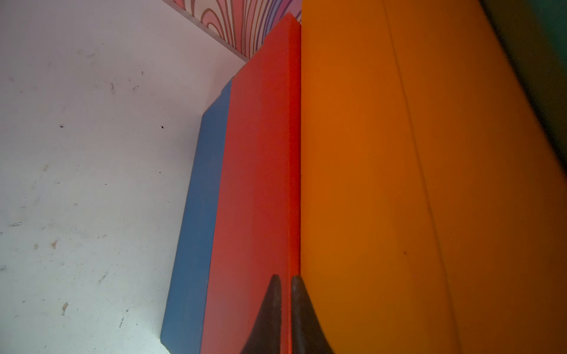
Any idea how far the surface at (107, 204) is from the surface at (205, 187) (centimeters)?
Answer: ~11.8 centimetres
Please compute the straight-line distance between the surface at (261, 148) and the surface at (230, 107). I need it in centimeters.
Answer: Straight line: 12.1 centimetres.
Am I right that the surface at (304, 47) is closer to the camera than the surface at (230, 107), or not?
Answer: yes
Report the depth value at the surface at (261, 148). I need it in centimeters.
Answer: The surface at (261, 148) sits about 18.6 centimetres away.
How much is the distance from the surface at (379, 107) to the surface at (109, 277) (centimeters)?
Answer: Just about 32.7 centimetres.
